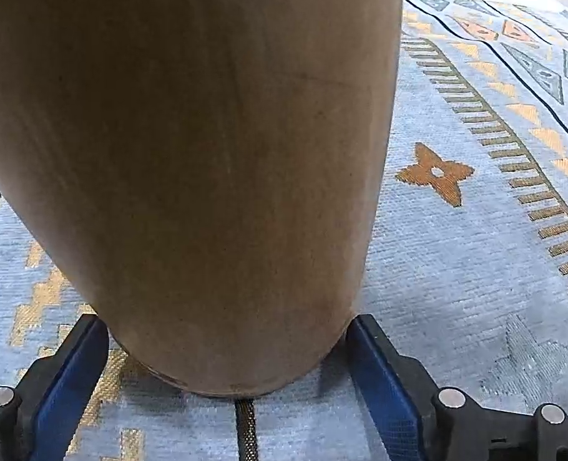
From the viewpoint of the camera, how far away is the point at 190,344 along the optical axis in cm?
8.0

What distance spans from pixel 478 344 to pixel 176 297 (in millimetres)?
112

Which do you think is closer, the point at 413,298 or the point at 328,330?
the point at 328,330

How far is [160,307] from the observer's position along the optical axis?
68mm

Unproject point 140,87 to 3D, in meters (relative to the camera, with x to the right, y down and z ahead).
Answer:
(-0.014, -0.015, 0.035)

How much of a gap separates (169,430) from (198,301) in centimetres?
6.7

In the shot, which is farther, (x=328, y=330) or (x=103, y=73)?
(x=328, y=330)

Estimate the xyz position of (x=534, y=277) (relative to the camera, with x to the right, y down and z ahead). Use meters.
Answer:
(0.109, 0.020, 0.140)

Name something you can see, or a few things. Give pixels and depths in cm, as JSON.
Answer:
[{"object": "patterned blue cloth", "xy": [508, 300], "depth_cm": 13.4}, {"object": "wooden cup", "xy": [178, 126], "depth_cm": 4.0}]

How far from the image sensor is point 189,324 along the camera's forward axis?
7.3cm

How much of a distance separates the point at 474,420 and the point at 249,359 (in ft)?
0.178

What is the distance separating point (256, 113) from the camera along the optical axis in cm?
4.2

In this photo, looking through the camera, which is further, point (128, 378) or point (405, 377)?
point (128, 378)

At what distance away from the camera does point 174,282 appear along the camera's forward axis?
6.2 centimetres

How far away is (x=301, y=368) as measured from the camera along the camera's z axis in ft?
0.352

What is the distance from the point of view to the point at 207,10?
3.1cm

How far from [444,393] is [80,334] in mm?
95

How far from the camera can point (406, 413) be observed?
7.7 cm
